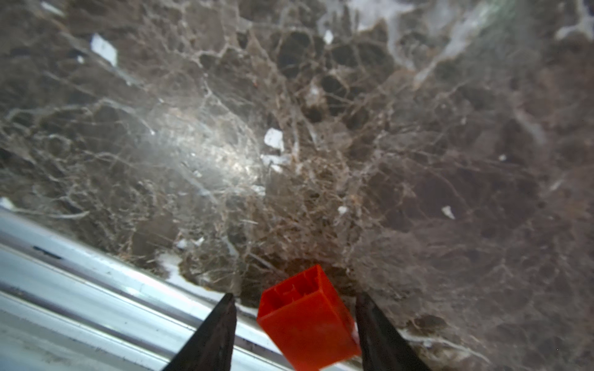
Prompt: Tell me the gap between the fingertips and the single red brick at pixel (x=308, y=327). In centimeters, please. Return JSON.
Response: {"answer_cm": 1.1}

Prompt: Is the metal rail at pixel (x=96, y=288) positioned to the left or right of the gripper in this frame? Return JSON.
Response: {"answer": "left"}

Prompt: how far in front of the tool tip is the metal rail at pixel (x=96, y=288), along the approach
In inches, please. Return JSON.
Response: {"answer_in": 0.4}

